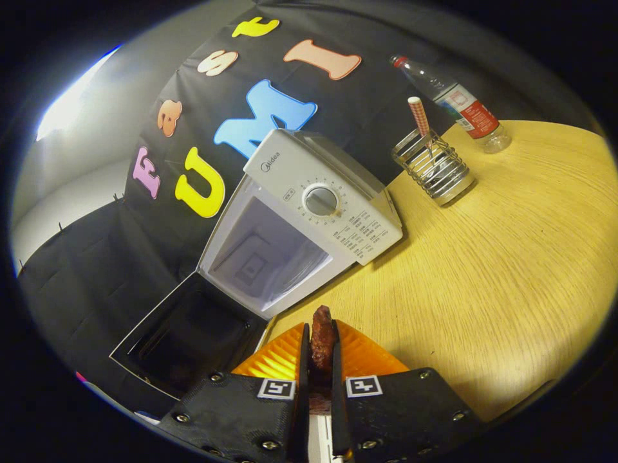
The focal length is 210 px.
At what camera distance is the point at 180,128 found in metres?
0.757

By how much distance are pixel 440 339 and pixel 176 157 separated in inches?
45.53

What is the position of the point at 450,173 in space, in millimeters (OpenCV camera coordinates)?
(180, -89, 218)

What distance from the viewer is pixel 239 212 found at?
305mm

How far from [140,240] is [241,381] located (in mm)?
1422

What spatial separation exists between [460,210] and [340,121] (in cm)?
53.2

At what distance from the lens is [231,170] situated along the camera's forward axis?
767 millimetres

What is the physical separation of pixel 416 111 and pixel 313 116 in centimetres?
56.1

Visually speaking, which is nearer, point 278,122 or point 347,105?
point 347,105

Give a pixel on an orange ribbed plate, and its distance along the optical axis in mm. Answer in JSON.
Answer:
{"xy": [365, 356], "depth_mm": 85}

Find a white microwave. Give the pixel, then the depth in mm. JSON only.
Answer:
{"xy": [314, 206], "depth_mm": 258}

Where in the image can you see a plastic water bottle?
[456, 102]

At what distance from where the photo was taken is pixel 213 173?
800mm

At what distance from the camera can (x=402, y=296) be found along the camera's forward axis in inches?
7.73

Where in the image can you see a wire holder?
(433, 168)

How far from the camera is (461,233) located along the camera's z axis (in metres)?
0.183

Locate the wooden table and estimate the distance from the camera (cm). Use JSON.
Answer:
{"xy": [495, 270], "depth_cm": 11.5}

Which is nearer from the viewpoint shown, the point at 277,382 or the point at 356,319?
the point at 277,382

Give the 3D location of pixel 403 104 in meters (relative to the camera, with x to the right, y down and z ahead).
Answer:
(0.284, -0.458, 0.490)

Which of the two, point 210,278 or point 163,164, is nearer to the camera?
point 210,278

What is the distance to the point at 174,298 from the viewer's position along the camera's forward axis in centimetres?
33.6

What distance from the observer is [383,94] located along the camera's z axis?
494mm
